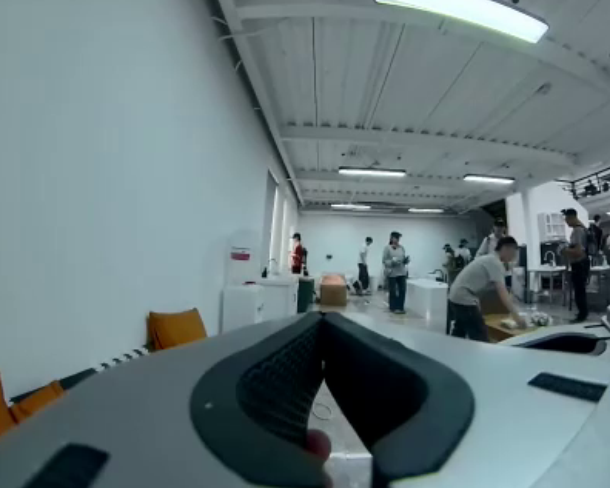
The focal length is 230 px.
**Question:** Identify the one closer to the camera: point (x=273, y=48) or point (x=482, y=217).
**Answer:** Point (x=273, y=48)

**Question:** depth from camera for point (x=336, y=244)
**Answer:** Approx. 4.66 m

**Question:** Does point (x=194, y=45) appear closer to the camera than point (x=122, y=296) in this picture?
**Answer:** No

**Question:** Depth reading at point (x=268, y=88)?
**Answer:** Approx. 2.18 m

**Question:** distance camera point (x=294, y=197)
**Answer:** Approx. 4.64 m

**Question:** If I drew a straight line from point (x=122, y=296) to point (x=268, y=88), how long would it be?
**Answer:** Approx. 2.37 m

